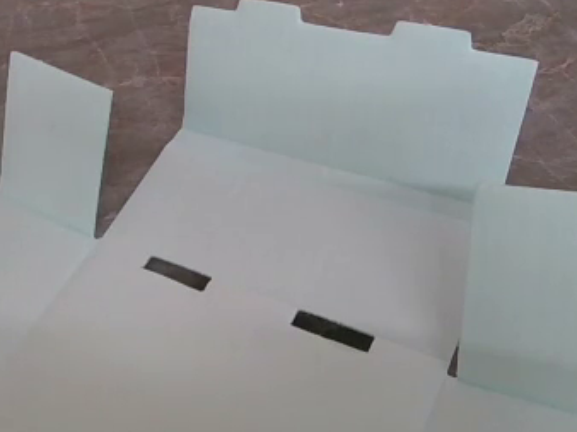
How far from the camera would you say the spot at column 250, row 130 is in m? No need to be exact. Answer in JSON.
Answer: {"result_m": 0.21}
the spot at column 212, row 217 or the spot at column 453, row 426 nearer to camera
Answer in JSON.
Answer: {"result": "spot at column 453, row 426"}
Report the depth value at the spot at column 545, row 414. (in m) No need to be exact. Answer in JSON.
Answer: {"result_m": 0.17}
I want to know how far the spot at column 369, row 301 is from the camera. (in m) No need to be exact. Answer in JSON.
Answer: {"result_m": 0.18}
